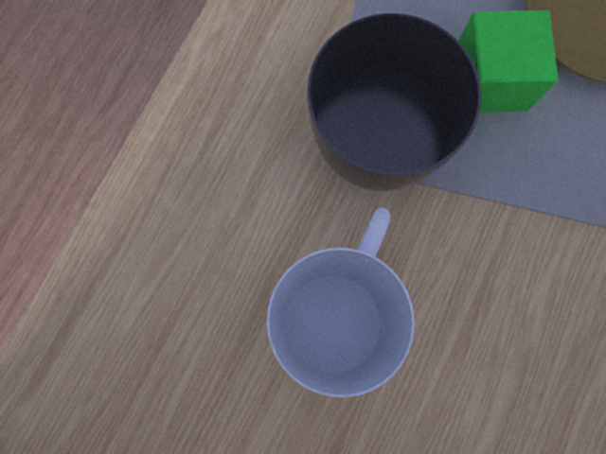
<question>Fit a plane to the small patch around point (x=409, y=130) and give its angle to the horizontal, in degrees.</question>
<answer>0°.</answer>
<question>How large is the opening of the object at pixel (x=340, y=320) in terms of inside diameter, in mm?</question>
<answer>78 mm.</answer>
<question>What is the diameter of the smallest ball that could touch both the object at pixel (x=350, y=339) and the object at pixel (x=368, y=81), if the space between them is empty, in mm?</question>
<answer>20 mm.</answer>
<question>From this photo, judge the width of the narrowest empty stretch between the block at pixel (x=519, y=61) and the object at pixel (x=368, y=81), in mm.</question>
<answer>4 mm.</answer>
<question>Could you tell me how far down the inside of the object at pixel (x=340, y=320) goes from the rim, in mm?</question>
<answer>85 mm.</answer>
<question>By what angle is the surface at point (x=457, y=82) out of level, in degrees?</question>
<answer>85°.</answer>
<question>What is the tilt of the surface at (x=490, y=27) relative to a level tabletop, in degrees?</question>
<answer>0°.</answer>
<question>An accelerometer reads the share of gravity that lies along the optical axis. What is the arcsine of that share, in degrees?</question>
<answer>79°.</answer>
